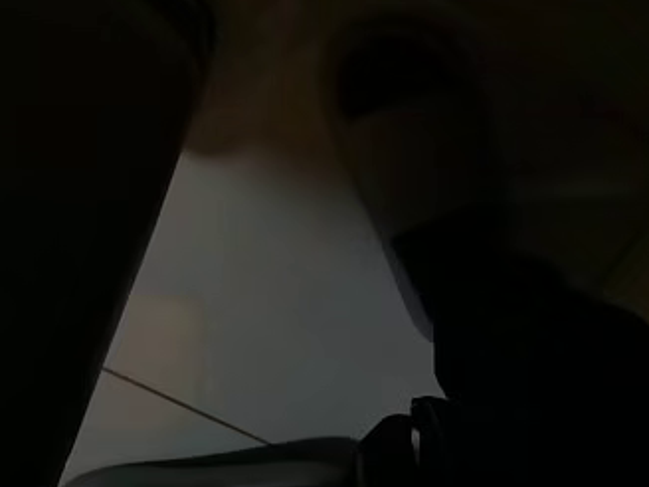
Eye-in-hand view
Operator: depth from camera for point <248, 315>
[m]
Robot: About 0.614 m.
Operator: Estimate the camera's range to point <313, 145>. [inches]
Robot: Estimated at 22.2 in.
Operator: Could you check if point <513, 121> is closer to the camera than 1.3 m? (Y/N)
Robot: Y
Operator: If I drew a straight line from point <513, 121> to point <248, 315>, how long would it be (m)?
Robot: About 0.241 m, straight-line.
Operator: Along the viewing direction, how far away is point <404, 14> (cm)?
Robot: Roughly 53.0 cm from the viewpoint.
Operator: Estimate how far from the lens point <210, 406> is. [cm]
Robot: Point <210, 406> sits about 64.5 cm away.
